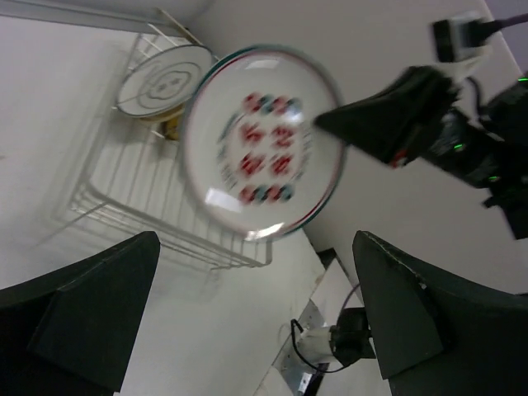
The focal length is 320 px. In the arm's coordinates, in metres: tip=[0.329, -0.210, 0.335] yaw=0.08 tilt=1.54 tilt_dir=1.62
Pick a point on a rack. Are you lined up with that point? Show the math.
Rack: at (130, 189)
Spot straight below the gripper: (29, 347)
Offset right in the picture ≈ 0.047 m
Offset up in the picture ≈ 0.236 m
Picture right, in the arm's axes = (cos(yaw), sin(yaw)) = (cos(0.08), sin(0.08)) = (0.997, 0.080)
Picture up, in the arm's axes = (-sin(yaw), cos(yaw)) = (-0.080, 0.997)
Move = offset right · picture right + offset up · picture up = 0.047 · (0.997, 0.080) + 0.236 · (-0.080, 0.997) = (0.028, 0.239) m
Goal = tip + move = (0.329, -0.210) + (0.028, 0.239) = (0.357, 0.029) m
Length of the move = √(0.028² + 0.239²) = 0.241 m
Lined up (within 0.02 m)? 0.241 ≥ 0.02, so no
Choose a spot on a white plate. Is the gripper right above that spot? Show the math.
White plate: at (262, 169)
Spot straight below the gripper: (29, 347)
Offset right in the picture ≈ 0.076 m
Offset up in the picture ≈ 0.136 m
Picture right, in the arm's axes = (cos(yaw), sin(yaw)) = (cos(0.08), sin(0.08)) = (0.997, 0.080)
Picture up, in the arm's axes = (-sin(yaw), cos(yaw)) = (-0.080, 0.997)
Move = offset right · picture right + offset up · picture up = 0.076 · (0.997, 0.080) + 0.136 · (-0.080, 0.997) = (0.065, 0.142) m
Goal = tip + move = (0.329, -0.210) + (0.065, 0.142) = (0.394, -0.068) m
Length of the move = √(0.065² + 0.142²) = 0.156 m
Lined up (within 0.02 m)? 0.156 ≥ 0.02, so no
